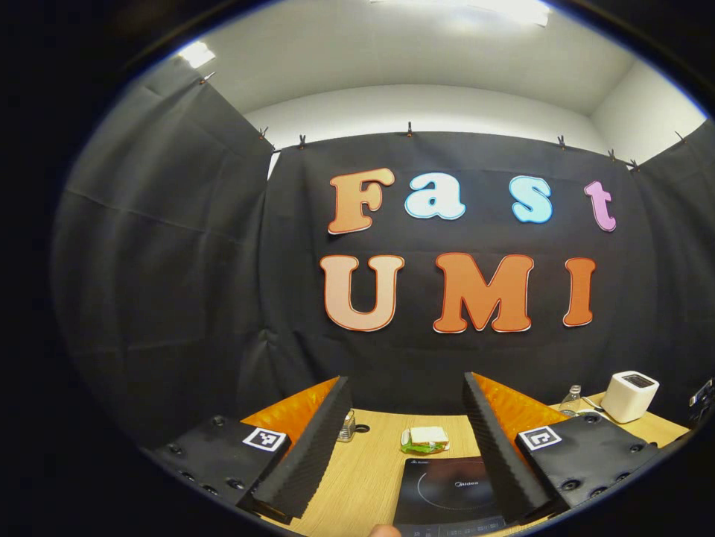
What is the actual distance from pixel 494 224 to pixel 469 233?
9.9cm

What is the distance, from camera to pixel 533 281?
0.63m

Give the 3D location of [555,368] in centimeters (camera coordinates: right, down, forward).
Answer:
(68.0, 41.2, 55.2)

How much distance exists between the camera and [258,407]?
0.63 m

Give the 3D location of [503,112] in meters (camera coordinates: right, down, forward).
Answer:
(0.790, -1.067, 0.909)

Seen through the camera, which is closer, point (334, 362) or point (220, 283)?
point (220, 283)

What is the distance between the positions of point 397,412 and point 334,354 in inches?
14.34

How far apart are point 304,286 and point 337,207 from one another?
35.7cm

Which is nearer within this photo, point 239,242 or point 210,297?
point 210,297

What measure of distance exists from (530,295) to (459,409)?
1.821 ft

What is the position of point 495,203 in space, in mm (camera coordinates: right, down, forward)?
(464, -260, 688)

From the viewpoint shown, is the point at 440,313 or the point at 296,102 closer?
the point at 440,313

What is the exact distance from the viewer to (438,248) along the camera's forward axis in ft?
2.44

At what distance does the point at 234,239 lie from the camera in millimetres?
740

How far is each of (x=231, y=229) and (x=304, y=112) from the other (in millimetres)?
1488

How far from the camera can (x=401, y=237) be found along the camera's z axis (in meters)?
0.79

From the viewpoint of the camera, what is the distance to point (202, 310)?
0.56m

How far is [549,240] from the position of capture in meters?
0.61

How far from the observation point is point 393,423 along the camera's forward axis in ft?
2.08

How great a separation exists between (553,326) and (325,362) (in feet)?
2.80

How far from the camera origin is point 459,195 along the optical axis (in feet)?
2.39
